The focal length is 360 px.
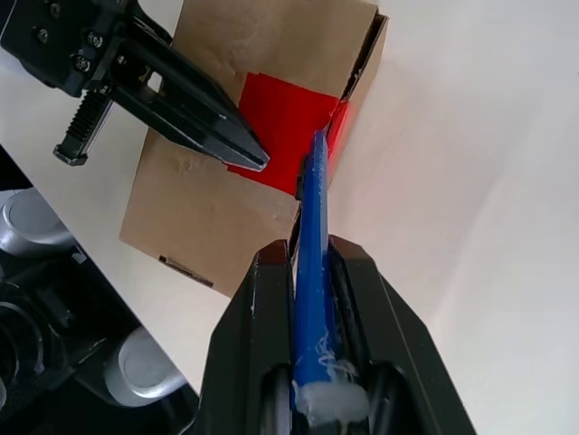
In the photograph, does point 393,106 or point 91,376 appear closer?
point 393,106

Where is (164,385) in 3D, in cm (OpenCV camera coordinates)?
(-13.0, 18.3, 38.2)

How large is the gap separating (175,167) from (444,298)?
0.603 ft

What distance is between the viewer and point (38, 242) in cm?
39.3

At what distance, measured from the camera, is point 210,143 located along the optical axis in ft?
0.499

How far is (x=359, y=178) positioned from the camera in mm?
236

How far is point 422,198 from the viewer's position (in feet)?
0.755

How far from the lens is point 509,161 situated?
21.4 centimetres

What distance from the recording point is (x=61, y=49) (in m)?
0.137

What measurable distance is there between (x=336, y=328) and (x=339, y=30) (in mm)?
130

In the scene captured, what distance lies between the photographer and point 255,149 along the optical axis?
15.6cm

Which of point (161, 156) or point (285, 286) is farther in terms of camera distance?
point (161, 156)

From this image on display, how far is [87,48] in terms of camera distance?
137 millimetres

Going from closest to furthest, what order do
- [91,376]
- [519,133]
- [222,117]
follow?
[222,117]
[519,133]
[91,376]

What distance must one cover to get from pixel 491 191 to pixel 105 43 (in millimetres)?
220

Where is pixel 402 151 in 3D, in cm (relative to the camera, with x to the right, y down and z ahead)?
(7.5, -4.1, 22.8)

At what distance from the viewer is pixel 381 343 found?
0.201ft

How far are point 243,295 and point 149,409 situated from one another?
41.2cm

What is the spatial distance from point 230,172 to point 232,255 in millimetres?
40

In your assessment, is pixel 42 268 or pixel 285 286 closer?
pixel 285 286

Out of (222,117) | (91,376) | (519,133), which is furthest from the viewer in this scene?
(91,376)

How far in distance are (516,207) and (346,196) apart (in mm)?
103

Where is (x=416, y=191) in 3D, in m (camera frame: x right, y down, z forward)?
(0.085, -0.016, 0.230)
